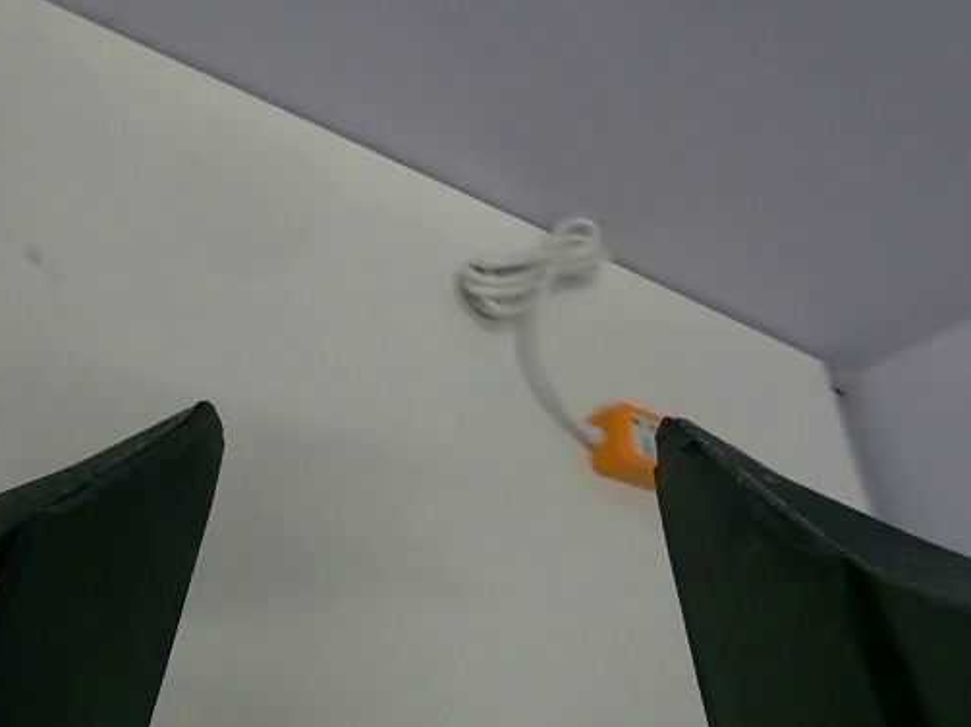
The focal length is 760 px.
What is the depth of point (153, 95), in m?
0.466
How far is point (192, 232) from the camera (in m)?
0.440
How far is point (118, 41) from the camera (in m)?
0.467
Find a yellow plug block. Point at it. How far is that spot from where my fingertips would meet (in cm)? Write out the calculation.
Where the fingertips would meet: pixel (436, 430), depth ≈ 14.9 cm
Yellow plug block: pixel (626, 456), depth ≈ 54.6 cm
Forward = object depth - fingertip depth = 54.6 - 14.9 = 39.7 cm
Right of the fingertips ≈ 12.2 cm
Down from the fingertips ≈ 6.6 cm
Straight-line distance = sqrt(forward^2 + right^2 + down^2) = sqrt(39.7^2 + 12.2^2 + 6.6^2) = 42.1 cm
